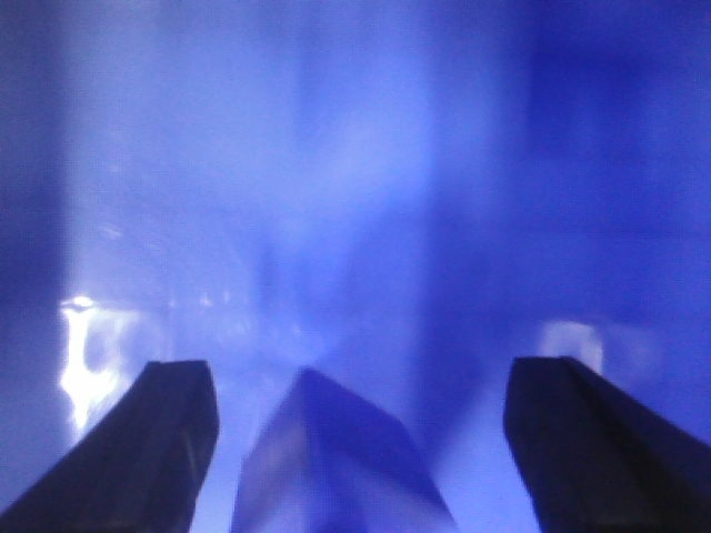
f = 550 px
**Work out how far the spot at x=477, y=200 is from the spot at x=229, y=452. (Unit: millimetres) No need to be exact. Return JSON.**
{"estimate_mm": 123}

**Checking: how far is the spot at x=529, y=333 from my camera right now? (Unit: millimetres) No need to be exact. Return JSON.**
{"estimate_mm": 205}

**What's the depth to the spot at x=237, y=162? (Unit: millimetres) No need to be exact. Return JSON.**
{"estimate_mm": 191}

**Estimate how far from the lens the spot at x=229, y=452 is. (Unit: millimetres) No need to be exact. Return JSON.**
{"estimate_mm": 184}

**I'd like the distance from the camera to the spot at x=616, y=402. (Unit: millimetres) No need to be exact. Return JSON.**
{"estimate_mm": 87}

